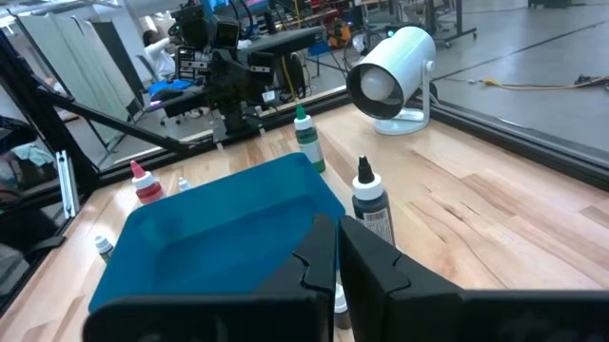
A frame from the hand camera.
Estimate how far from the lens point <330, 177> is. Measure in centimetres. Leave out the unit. 50.2
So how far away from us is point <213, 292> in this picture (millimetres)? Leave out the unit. 348
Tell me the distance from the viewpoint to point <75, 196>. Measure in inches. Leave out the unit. 25.5
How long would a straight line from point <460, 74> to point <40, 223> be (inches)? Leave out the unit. 141.4
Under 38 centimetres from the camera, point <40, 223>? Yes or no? No.
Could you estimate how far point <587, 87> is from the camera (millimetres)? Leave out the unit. 2376
